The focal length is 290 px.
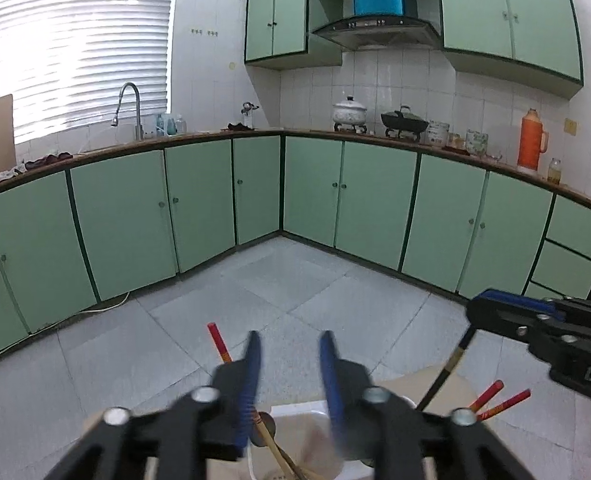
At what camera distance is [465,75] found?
1.468 meters

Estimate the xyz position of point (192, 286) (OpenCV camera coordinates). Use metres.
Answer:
(-0.563, 0.249, 1.521)

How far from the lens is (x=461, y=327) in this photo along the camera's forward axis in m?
1.252

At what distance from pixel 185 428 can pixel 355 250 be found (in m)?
1.806

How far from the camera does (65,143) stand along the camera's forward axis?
126.6 cm

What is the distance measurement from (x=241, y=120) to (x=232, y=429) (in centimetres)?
248.8

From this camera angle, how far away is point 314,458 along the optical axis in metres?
0.183

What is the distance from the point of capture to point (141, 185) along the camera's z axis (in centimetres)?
124.8

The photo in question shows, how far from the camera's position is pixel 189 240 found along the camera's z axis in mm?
1560

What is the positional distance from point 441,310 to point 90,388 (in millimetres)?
1679

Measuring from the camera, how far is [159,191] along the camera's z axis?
1331mm

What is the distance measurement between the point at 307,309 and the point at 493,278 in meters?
0.992

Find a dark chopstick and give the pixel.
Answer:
[444,376]

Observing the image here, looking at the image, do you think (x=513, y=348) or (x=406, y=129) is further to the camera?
(x=406, y=129)

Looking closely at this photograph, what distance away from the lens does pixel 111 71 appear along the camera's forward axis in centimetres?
134.9

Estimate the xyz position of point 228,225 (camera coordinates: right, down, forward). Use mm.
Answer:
(-411, -94, 1783)

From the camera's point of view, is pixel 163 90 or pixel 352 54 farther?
pixel 352 54

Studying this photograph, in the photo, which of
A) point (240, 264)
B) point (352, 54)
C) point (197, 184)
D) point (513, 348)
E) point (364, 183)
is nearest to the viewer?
point (513, 348)
